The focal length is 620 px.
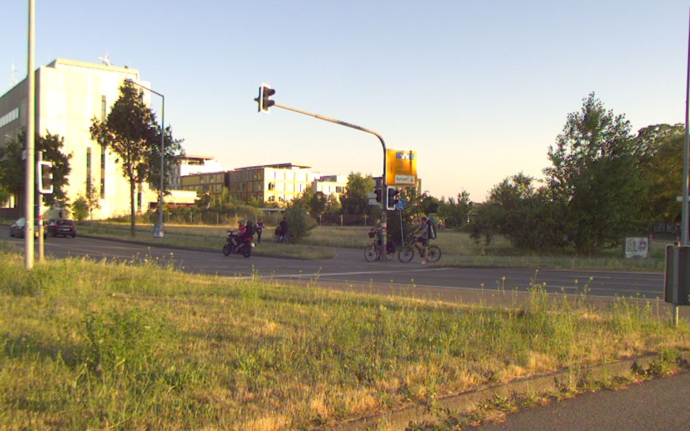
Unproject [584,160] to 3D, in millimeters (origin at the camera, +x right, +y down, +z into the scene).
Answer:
(11675, -2620, 31316)

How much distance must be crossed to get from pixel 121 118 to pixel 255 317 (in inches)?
1489

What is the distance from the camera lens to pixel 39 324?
7.10 m

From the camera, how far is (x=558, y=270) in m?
21.1

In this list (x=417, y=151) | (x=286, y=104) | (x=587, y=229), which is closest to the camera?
(x=286, y=104)

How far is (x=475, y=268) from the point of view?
2181cm

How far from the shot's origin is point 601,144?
31912 millimetres

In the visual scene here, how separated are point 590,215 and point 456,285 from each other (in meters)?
18.3

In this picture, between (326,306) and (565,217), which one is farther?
(565,217)

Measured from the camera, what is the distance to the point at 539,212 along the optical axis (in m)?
31.6

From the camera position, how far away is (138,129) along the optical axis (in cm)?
4285

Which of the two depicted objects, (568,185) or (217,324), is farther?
(568,185)

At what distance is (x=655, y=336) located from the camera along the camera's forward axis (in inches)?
299

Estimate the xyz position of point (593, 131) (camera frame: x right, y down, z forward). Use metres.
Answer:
(11.85, -3.85, 30.64)

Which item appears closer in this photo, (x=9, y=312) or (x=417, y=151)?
(x=9, y=312)

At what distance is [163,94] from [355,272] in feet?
87.7

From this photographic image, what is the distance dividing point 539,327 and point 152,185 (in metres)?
42.8

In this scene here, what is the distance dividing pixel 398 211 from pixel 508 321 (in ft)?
86.1

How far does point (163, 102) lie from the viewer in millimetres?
40988

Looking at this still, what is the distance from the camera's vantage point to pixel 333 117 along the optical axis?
79.7ft

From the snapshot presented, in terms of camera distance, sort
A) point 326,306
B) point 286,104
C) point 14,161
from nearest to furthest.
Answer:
point 326,306 < point 286,104 < point 14,161

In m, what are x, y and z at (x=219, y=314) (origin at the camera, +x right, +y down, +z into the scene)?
(-1.71, 1.30, 8.33)

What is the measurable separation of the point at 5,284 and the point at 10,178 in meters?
61.5
